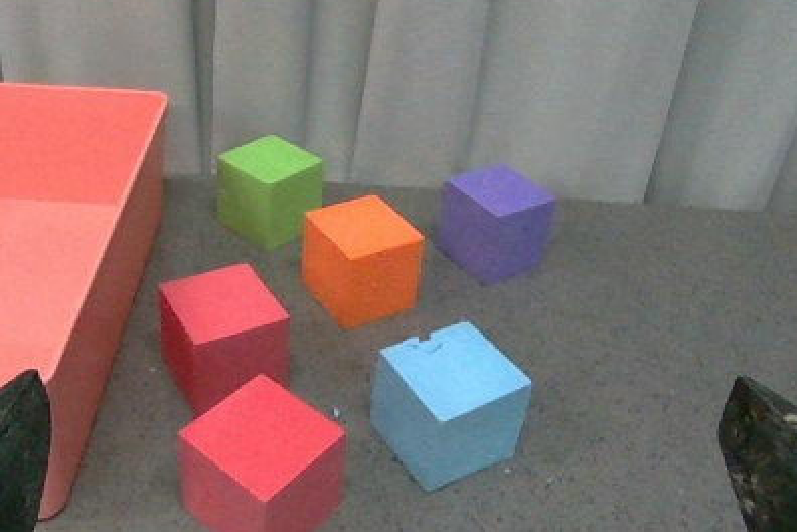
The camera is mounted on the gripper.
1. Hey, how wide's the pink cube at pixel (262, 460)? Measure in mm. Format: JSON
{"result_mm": 81}
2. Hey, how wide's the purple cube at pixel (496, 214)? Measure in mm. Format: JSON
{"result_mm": 81}
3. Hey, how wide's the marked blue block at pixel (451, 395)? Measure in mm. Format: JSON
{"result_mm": 88}
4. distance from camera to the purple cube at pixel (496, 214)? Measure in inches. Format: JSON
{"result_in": 22.6}
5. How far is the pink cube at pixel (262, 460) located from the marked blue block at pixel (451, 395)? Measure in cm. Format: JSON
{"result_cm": 10.8}
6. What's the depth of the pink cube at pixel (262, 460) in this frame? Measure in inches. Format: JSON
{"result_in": 14.8}
